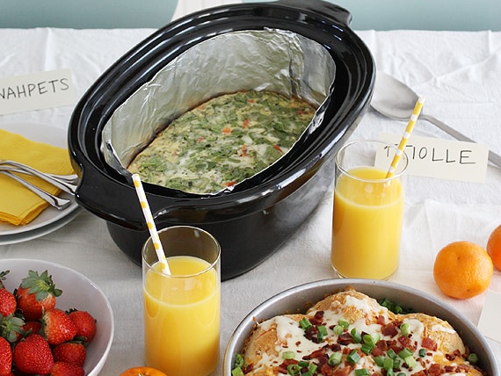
Between the black slow cooker at pixel (256, 195) and the aluminum foil liner at pixel (220, 77), the one lying at greater depth is the aluminum foil liner.
Measured from the camera, the spot at pixel (67, 357) is 1.05 m away.
The glass of orange juice at pixel (183, 305) is at a depth of 1.06 m.
